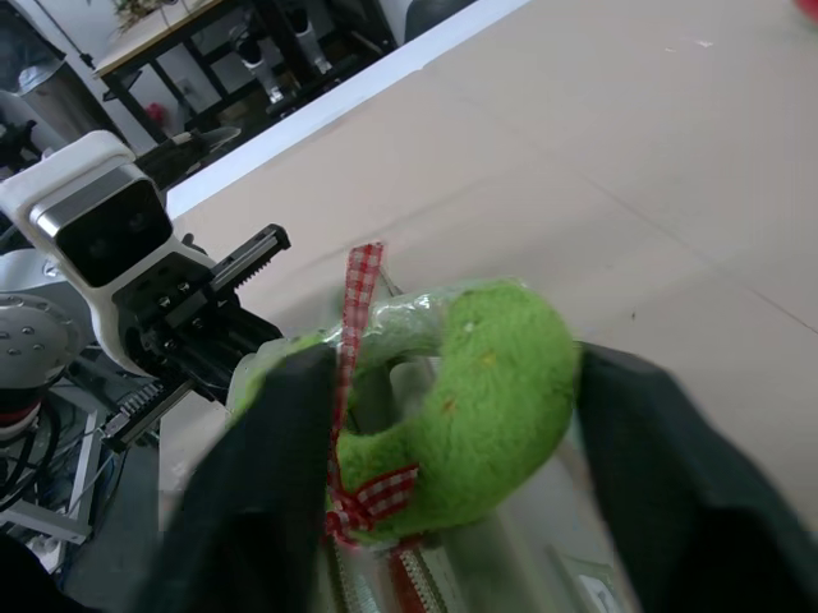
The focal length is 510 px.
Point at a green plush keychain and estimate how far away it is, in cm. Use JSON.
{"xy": [492, 420], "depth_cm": 8.6}
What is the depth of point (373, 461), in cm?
9.7
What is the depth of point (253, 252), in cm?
24.7
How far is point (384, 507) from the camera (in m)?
0.095
